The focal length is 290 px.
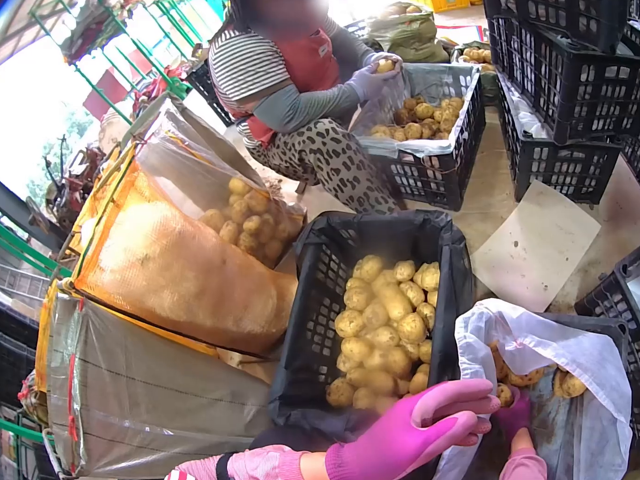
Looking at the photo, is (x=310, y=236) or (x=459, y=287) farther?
(x=310, y=236)

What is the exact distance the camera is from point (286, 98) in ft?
2.129

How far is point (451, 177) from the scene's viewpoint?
2.445 ft

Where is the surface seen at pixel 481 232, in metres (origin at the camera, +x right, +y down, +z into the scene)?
(0.490, -0.030, 0.776)

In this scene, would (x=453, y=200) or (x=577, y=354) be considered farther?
(x=453, y=200)

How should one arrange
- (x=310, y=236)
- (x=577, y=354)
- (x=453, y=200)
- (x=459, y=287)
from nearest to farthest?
(x=577, y=354), (x=459, y=287), (x=310, y=236), (x=453, y=200)

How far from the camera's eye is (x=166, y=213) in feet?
1.664

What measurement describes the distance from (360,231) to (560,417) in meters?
0.716

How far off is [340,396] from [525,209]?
0.787m

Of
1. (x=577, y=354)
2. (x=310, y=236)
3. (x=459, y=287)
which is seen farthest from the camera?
(x=310, y=236)

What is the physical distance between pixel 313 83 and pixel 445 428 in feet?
2.800

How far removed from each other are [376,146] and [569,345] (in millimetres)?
684

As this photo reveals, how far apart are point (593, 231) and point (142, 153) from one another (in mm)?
1239

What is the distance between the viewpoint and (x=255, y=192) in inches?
37.75

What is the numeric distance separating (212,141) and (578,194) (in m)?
1.227

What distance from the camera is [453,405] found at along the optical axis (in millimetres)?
207

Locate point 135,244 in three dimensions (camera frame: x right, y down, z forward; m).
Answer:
(-0.337, 0.002, 0.442)

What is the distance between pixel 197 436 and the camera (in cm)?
43.4

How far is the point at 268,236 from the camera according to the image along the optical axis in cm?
97.1

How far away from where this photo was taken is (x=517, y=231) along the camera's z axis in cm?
71.6

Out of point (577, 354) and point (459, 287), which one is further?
point (459, 287)

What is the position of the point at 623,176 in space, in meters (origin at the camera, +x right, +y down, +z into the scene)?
(1.072, -0.269, 0.569)

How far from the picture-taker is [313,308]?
2.231 ft
